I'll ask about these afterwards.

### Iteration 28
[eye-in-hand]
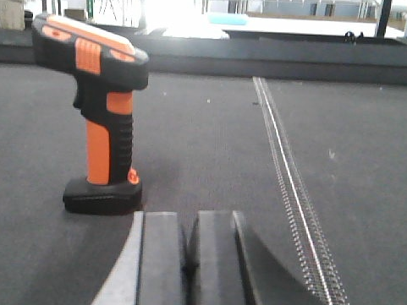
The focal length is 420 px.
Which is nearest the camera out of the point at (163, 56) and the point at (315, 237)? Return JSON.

{"answer": "point at (315, 237)"}

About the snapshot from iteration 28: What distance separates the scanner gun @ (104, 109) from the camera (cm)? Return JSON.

{"answer_cm": 38.4}


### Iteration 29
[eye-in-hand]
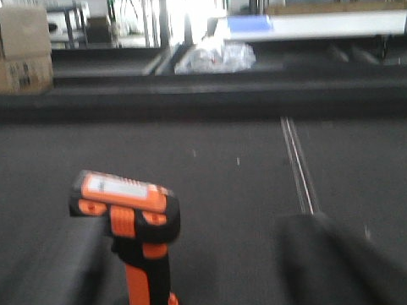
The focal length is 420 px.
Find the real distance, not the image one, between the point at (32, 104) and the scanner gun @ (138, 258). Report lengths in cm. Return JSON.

{"answer_cm": 74.5}

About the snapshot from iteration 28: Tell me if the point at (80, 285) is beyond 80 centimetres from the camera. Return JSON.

{"answer": false}

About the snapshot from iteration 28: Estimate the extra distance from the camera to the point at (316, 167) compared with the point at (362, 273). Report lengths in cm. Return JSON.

{"answer_cm": 18.5}


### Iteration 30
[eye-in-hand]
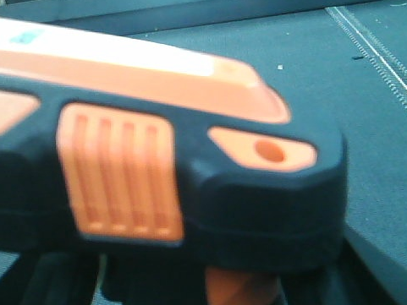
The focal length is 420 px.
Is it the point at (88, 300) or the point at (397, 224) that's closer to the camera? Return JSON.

{"answer": "point at (88, 300)"}

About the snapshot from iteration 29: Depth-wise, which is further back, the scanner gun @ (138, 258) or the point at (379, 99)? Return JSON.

{"answer": "point at (379, 99)"}

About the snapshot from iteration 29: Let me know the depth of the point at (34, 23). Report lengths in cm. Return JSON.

{"answer_cm": 116.3}

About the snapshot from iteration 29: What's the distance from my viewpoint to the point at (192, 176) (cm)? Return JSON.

{"answer_cm": 76.8}

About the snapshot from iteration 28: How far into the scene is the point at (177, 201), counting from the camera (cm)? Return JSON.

{"answer_cm": 45.5}

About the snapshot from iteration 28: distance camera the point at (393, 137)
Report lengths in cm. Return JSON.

{"answer_cm": 66.2}

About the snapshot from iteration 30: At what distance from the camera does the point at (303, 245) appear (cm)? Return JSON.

{"answer_cm": 7.8}

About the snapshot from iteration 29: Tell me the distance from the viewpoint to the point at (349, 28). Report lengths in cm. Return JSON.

{"answer_cm": 218.3}

